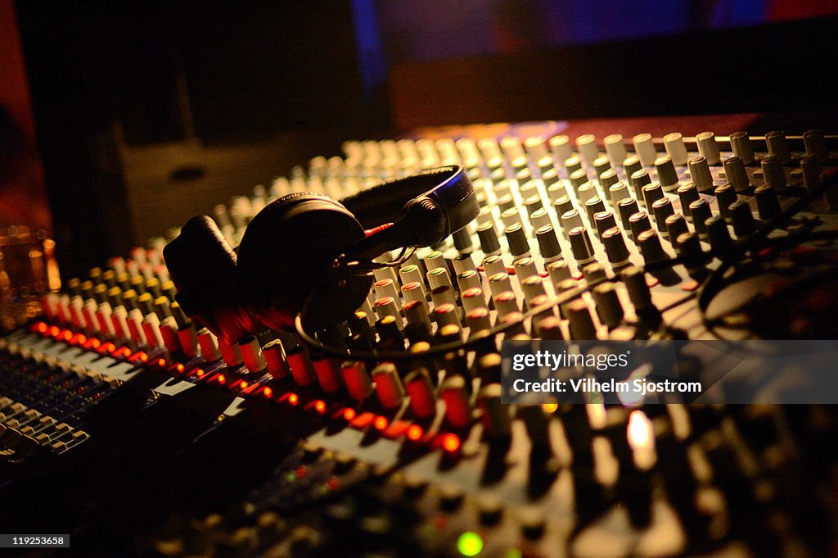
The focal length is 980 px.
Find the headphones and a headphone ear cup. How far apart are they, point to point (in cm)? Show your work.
Headphones: pixel (312, 251), depth ~ 52.4 cm
Headphone ear cup: pixel (300, 262), depth ~ 52.2 cm
Offset in the image plane ~ 0.8 cm
Depth offset = 52.4 - 52.2 = 0.2 cm
Total distance = sqrt(offset in the image plane**2 + depth offset**2) = sqrt(0.8**2 + 0.2**2) = 0.8 cm
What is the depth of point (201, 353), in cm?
61.3
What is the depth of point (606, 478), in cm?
39.9
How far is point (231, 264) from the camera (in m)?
0.549
